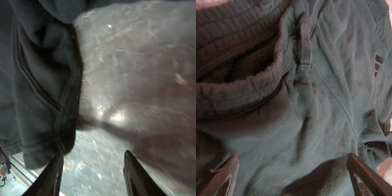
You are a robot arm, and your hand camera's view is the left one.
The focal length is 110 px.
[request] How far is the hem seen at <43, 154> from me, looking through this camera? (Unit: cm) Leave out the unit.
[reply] 9.9
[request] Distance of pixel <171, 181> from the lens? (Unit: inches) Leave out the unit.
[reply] 3.7
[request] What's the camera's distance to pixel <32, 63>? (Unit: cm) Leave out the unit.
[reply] 8.9
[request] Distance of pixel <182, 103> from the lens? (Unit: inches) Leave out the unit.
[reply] 3.0
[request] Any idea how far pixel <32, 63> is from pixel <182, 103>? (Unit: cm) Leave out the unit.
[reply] 11.6
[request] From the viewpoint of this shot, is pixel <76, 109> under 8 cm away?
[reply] no
